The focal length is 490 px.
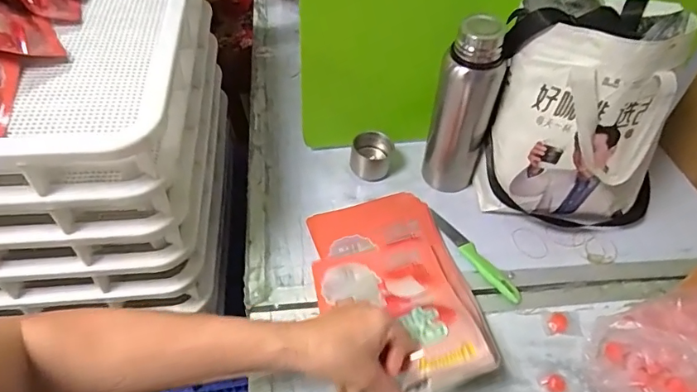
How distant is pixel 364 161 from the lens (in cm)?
73.2

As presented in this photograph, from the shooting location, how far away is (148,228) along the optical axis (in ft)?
1.69

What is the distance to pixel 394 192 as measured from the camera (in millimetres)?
736

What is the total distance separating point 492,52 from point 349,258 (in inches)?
11.96

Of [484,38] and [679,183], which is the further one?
[679,183]

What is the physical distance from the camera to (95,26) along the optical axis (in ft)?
1.96

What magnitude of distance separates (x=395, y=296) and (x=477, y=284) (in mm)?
126

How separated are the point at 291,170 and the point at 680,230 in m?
0.58

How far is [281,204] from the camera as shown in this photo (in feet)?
2.34

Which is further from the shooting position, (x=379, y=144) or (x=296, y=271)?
(x=379, y=144)

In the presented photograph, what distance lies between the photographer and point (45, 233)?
0.50 m

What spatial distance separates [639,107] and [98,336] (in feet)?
1.93

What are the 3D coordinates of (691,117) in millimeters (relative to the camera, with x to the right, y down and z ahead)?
(536, -124, 768)

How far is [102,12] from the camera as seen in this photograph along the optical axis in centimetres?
61.3

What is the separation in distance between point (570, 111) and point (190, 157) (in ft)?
1.50

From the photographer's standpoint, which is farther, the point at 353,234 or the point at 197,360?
the point at 353,234

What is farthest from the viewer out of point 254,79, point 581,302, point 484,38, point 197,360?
point 254,79

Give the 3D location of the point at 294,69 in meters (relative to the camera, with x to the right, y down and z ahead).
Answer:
(-0.100, -0.235, 0.908)

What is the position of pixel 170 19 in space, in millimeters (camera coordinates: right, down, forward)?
(-202, -200, 557)

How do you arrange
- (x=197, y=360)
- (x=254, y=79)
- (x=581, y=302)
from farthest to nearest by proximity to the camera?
(x=254, y=79)
(x=581, y=302)
(x=197, y=360)

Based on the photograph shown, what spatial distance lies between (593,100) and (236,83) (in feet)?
2.47

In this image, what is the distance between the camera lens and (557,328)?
0.59m

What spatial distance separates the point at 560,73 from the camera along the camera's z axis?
1.845 feet
